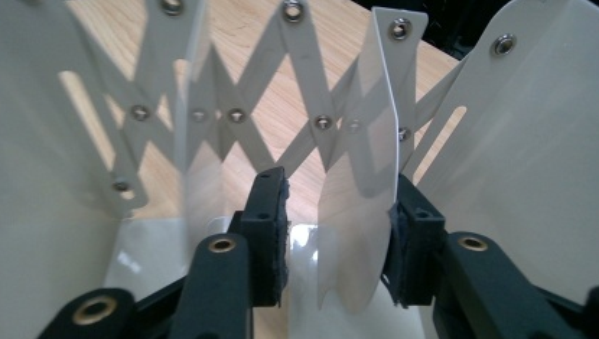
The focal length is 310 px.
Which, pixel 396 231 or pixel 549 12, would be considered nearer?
pixel 396 231

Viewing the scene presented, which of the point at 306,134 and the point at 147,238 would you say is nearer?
the point at 306,134

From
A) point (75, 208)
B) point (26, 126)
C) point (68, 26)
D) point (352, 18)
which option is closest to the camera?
point (68, 26)

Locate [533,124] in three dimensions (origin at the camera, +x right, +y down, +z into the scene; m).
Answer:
(0.107, -0.020, 0.142)

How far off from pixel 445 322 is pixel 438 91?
0.336 ft

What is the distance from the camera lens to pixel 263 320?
187 mm

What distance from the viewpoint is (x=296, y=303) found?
0.20m

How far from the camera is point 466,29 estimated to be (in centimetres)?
167.0

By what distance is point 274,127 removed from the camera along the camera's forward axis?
0.989 feet

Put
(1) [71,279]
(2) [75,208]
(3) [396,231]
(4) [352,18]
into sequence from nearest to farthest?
1. (3) [396,231]
2. (1) [71,279]
3. (2) [75,208]
4. (4) [352,18]

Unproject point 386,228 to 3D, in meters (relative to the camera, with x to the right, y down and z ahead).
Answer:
(0.025, 0.017, 0.091)

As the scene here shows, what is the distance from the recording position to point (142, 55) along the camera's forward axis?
0.14 m

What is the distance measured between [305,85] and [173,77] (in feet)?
0.20

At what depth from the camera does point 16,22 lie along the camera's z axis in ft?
0.39

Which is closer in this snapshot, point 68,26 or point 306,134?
point 68,26

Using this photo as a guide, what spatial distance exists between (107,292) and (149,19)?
10.8 cm

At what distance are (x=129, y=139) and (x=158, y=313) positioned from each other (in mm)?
131

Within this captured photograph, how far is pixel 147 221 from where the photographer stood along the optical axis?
0.22 metres

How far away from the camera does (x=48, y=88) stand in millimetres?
140

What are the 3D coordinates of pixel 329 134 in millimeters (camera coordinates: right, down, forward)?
(16, -18, 166)

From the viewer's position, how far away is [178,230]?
8.57 inches

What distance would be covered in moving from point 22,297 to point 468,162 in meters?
0.26

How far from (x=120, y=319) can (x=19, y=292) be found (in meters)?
0.19
